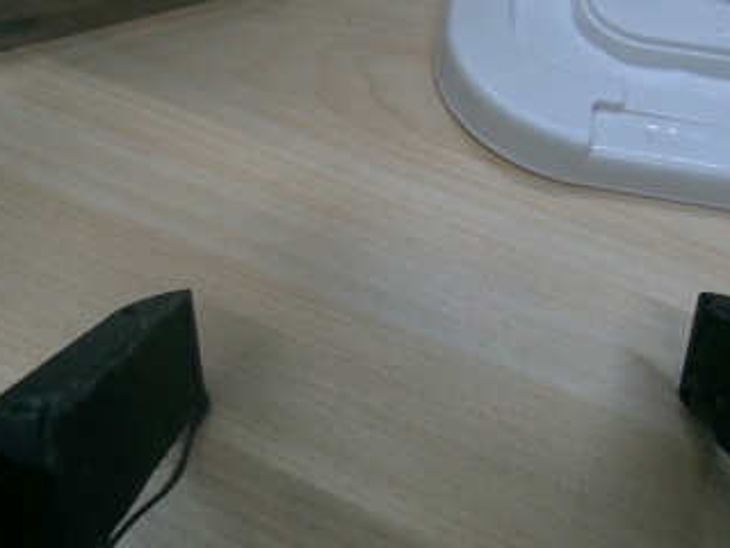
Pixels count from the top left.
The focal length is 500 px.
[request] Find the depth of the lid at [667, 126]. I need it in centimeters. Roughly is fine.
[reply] 11 cm
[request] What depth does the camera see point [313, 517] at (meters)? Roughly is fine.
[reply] 0.09 m
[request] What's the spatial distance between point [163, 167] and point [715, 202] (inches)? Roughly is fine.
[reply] 5 in
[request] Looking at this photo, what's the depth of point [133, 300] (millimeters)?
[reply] 108 mm
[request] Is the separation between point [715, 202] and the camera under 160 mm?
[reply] yes
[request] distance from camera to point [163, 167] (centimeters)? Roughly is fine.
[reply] 13 cm
